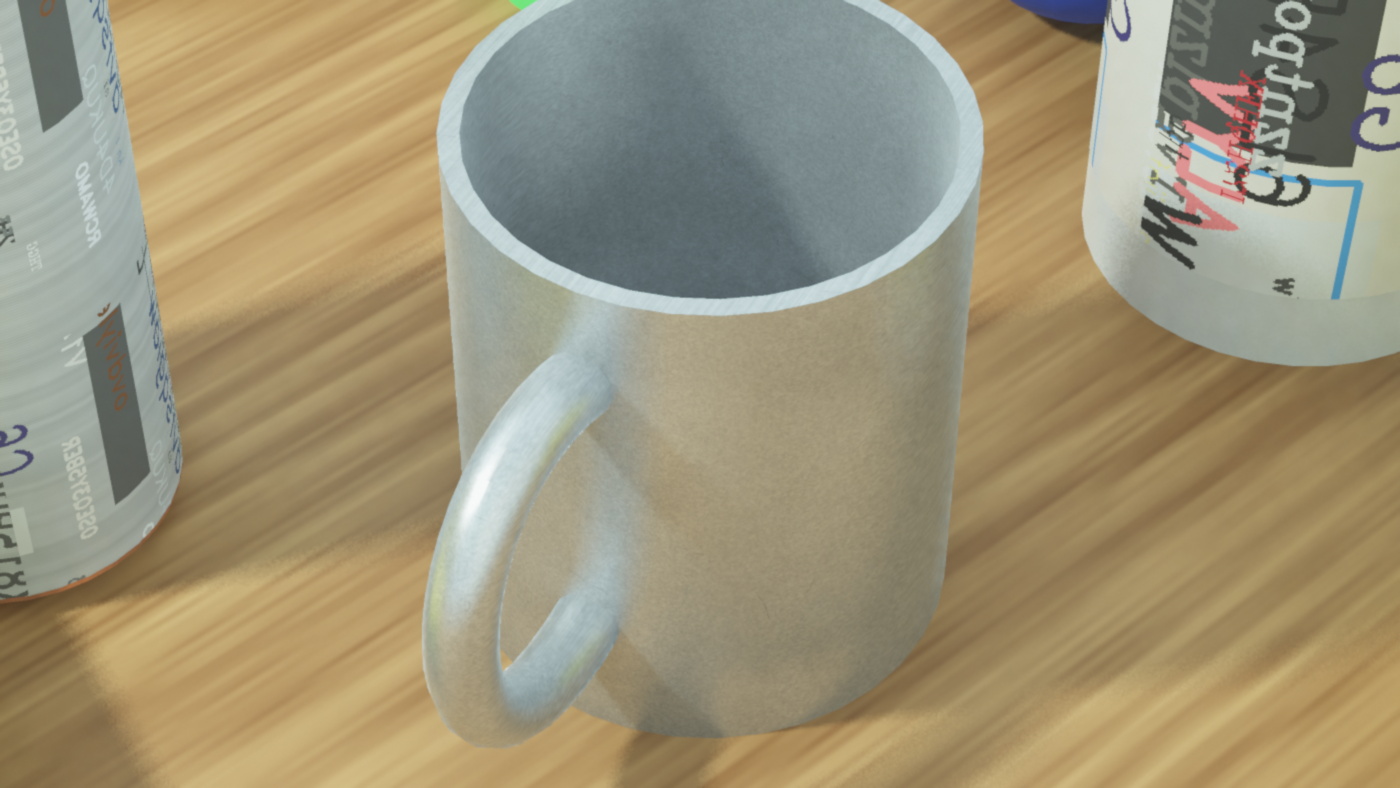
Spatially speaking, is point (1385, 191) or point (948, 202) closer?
point (948, 202)

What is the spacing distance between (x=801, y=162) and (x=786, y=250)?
0.02 m

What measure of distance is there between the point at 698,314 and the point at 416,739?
94 millimetres

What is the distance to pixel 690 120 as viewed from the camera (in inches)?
17.68

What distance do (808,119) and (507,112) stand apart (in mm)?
46

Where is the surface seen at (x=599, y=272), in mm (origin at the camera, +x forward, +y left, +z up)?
(465, 15, 19)

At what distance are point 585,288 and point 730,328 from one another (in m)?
0.02

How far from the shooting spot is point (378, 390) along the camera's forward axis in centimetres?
49.1

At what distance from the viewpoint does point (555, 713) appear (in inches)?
16.35

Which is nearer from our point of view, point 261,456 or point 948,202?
point 948,202

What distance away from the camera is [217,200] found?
52.3 centimetres

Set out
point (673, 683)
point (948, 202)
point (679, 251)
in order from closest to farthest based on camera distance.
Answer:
point (948, 202)
point (673, 683)
point (679, 251)

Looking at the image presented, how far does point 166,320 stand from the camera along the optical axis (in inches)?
19.77

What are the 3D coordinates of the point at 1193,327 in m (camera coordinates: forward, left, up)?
(0.497, -0.081, 0.011)

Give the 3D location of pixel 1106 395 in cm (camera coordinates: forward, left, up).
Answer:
(49.1, -6.6, 0.0)

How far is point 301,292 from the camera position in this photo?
1.664ft

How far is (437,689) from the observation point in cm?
38.9

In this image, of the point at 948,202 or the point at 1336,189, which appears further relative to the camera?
the point at 1336,189

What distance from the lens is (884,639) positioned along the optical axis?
44.1 centimetres

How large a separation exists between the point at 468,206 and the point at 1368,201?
0.15m

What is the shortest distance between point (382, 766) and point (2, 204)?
0.10 m

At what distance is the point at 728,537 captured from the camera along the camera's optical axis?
41.0cm

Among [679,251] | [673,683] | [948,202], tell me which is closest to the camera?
[948,202]
